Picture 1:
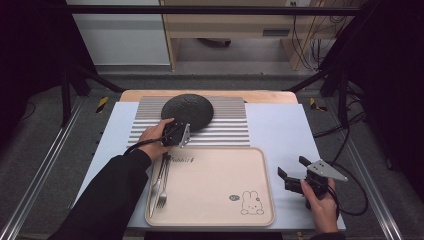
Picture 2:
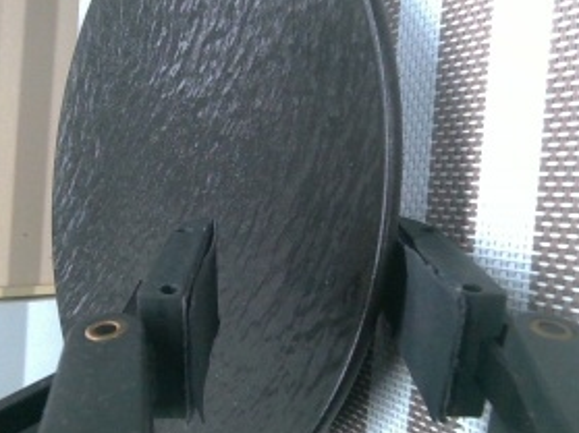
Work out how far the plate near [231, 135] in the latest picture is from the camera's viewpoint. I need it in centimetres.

14.0 centimetres.

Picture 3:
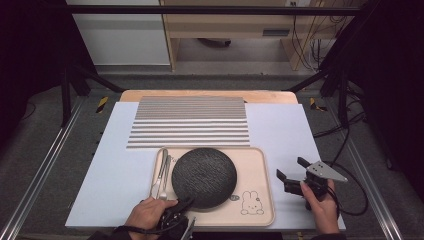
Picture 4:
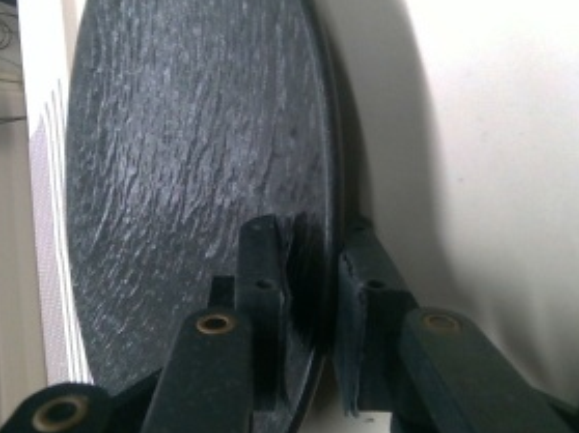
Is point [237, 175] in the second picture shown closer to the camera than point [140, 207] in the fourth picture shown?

Yes.

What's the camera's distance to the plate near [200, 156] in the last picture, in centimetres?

16.0 centimetres.

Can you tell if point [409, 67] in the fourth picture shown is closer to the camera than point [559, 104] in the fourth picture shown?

No.

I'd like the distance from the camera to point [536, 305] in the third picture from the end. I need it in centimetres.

8.7 centimetres.

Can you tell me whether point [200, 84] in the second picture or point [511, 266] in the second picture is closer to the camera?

Point [511, 266] in the second picture.

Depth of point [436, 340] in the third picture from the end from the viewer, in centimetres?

7.2 centimetres.

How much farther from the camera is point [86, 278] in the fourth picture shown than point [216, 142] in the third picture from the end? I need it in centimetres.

9.2 centimetres.

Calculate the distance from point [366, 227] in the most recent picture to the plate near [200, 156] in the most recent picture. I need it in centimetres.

8.6 centimetres.

